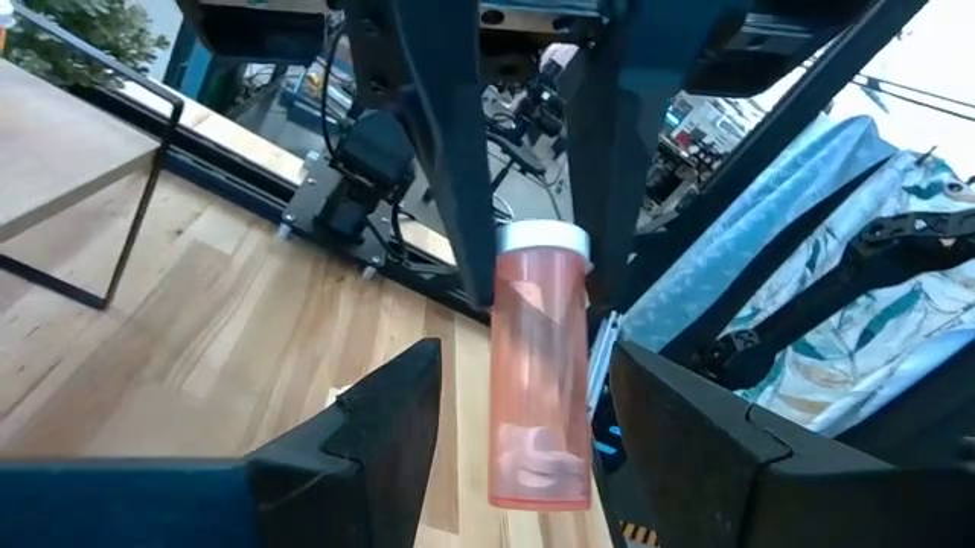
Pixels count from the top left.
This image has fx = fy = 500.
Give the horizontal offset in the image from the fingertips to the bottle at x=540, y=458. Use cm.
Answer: 0.1 to the right
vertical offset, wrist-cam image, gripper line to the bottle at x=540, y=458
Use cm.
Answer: 2.0 down
